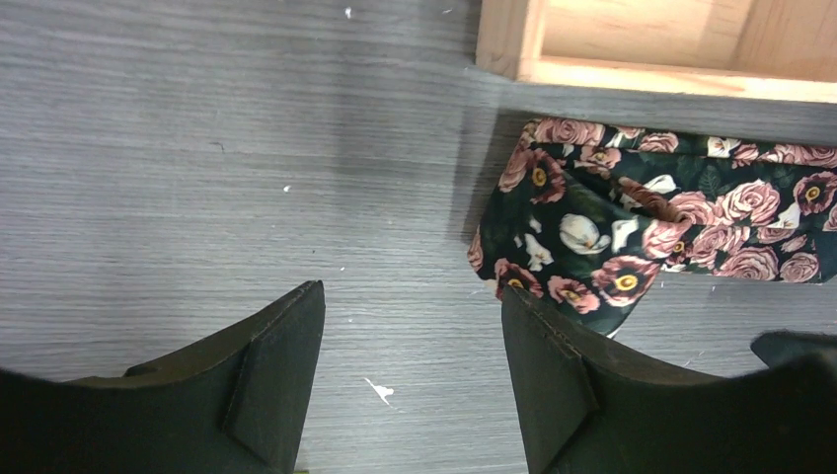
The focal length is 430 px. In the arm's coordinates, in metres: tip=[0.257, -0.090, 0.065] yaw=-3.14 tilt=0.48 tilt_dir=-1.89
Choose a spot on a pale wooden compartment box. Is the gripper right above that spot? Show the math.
Pale wooden compartment box: pixel (730, 48)
Spot straight below the gripper: (394, 233)
Error right in the image ≈ 0.142 m
Error up in the image ≈ 0.079 m
Image right, in the arm's axes = (cos(yaw), sin(yaw)) = (cos(-3.14), sin(-3.14)) = (-1.000, -0.002)
Image up, in the arm's axes = (-sin(yaw), cos(yaw)) = (0.002, -1.000)
Move = error right × image right + error up × image up = 0.142 × (-1.000, -0.002) + 0.079 × (0.002, -1.000) = (-0.142, -0.079) m
New position = tip + move = (0.257, -0.090) + (-0.142, -0.079) = (0.115, -0.169) m
Distance to move = √((-0.142)² + (-0.079)²) = 0.162 m
Lined up (within 0.02 m)? 0.162 ≥ 0.02, so no
